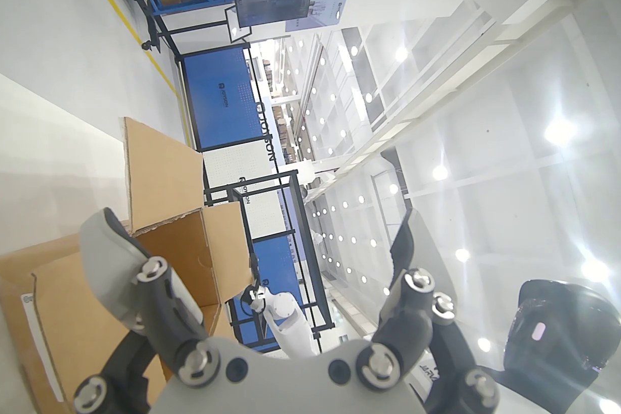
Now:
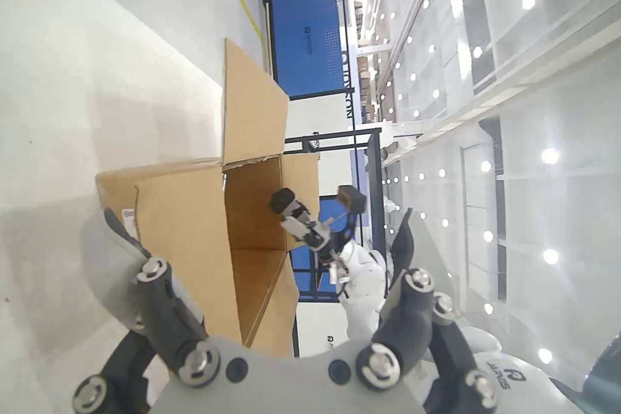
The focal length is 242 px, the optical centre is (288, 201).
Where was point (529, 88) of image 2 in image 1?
[412, 122]
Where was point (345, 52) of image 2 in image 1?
[259, 103]
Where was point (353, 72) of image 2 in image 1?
[269, 120]
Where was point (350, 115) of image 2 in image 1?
[272, 158]
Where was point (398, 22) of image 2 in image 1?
[302, 77]
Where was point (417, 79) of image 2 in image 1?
[326, 122]
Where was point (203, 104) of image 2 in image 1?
[112, 167]
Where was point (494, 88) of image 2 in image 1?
[386, 125]
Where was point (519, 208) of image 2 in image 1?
[427, 218]
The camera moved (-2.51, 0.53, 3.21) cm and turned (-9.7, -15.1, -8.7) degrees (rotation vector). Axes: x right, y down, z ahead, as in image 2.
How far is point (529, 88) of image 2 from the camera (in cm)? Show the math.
Same point in image 1: (412, 122)
Lens distortion: too large to triangulate
Depth by eye ≈ 378.7 cm
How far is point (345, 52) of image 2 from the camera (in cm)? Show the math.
Same point in image 1: (259, 103)
Lens distortion: small
Corrected for the turn = (259, 103) rotated by (9.7, 15.1, 8.7) degrees = (344, 51)
Disparity in x = 344 − 345 = -1 px, too small to triangulate
Depth by eye ≈ 308.1 cm
